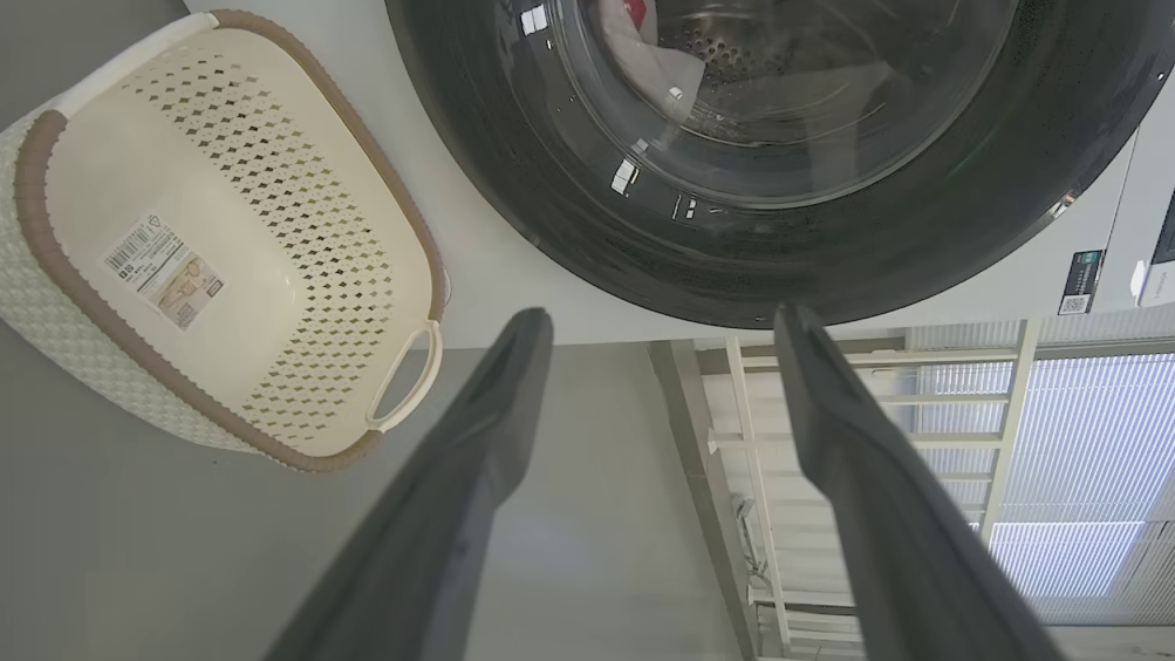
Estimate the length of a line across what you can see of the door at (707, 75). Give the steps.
Physical size ≈ 47.2 cm
Edge pixels: (410, 75), (1170, 75)
Size in pixels = 1170 − 410 = 760 px
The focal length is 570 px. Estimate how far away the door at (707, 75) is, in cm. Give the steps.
Depth = focal length × physical size ÷ size in pixels = 570 × 47.2 ÷ 760 = 35.4 cm
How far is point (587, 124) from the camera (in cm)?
43.2
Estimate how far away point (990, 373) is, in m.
1.64
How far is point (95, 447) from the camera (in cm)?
37.5
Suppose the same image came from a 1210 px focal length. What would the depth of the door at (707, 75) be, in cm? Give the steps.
Depth = focal length × physical size ÷ size in pixels = 1210 × 47.2 ÷ 760 = 75.1 cm
